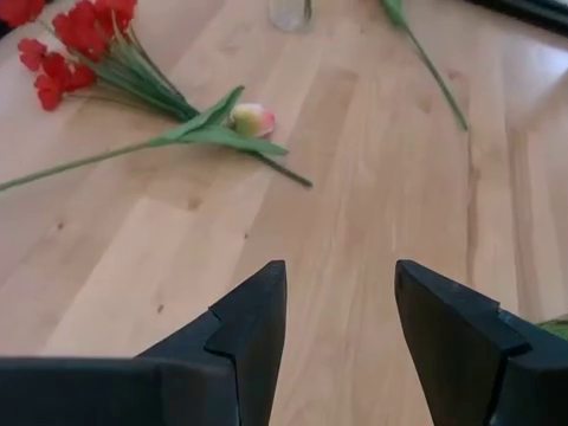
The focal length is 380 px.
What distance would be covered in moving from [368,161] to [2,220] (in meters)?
0.310

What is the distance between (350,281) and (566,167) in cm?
31.6

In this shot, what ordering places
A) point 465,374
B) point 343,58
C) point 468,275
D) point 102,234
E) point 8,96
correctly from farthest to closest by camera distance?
point 343,58 > point 8,96 > point 468,275 > point 102,234 > point 465,374

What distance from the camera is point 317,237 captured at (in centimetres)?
32.4

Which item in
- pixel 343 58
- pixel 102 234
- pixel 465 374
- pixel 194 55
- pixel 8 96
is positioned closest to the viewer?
pixel 465 374

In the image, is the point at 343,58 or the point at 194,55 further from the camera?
the point at 343,58

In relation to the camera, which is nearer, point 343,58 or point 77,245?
point 77,245

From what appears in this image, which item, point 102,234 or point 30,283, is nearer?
point 30,283

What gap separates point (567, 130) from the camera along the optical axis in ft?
1.516

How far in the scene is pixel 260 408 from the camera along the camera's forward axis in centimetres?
7.5

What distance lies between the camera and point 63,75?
363 millimetres

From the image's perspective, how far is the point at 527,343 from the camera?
5.8 cm

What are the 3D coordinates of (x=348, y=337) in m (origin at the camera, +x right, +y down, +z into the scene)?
(0.048, 0.092, 0.280)

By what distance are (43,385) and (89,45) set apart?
394 millimetres

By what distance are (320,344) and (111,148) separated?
24.1 cm

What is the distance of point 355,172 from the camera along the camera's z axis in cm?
37.0

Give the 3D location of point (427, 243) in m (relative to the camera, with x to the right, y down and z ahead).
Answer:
(0.129, 0.027, 0.337)

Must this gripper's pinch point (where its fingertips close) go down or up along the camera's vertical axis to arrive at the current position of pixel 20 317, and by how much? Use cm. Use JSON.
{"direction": "down", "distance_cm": 4.8}

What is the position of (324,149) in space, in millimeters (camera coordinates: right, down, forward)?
(41, -63, 379)

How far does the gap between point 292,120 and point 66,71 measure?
0.708ft

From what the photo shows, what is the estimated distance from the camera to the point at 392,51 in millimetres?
493

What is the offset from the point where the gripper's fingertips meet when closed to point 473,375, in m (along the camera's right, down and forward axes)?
(0.017, 0.008, -0.044)

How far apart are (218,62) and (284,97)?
3.36 inches

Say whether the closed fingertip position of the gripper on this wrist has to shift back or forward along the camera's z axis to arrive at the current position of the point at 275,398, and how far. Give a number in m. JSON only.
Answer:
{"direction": "forward", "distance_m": 0.143}

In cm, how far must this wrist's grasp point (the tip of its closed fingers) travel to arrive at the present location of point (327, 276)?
20.0

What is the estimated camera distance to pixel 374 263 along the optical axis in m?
0.318

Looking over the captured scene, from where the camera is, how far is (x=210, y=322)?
7.0cm
